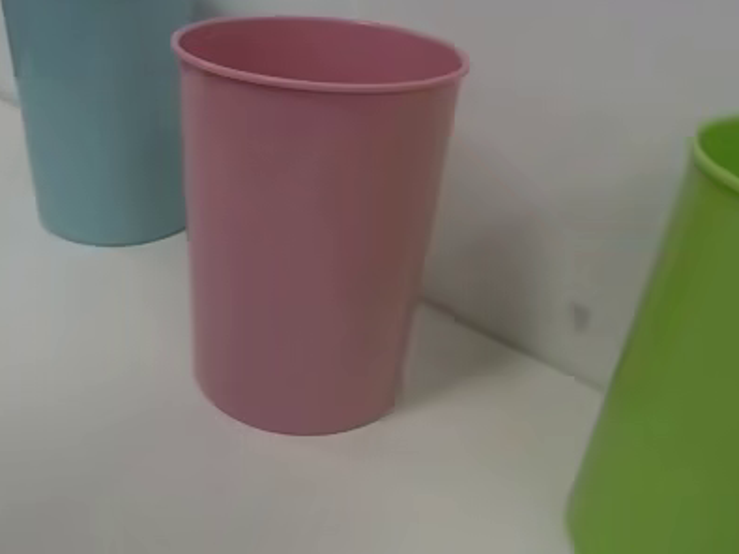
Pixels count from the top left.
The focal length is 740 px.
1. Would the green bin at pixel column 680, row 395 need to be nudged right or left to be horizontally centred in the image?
left
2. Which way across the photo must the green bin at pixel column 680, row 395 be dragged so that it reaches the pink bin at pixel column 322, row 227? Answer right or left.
left
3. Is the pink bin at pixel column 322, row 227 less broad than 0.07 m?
No
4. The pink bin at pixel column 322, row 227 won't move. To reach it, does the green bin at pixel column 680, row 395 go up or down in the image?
up
